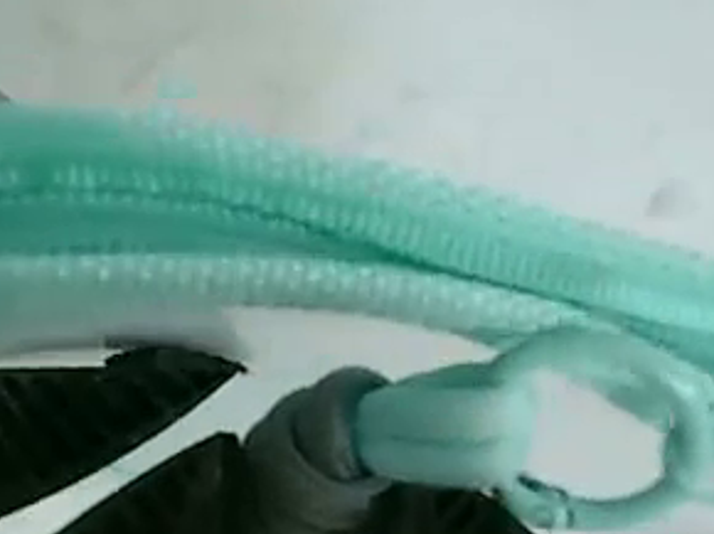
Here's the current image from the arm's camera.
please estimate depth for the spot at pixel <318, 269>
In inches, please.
Approximately 4.3 inches.
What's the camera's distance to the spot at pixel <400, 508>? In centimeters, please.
Its depth is about 11.8 centimeters.
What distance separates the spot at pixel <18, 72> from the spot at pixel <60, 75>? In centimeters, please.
~1.1 centimeters
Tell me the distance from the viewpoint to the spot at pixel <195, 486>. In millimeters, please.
Depth: 121 millimeters.
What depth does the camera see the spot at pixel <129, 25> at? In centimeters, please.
Roughly 30.8 centimeters.
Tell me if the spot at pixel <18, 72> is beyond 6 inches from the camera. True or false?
true
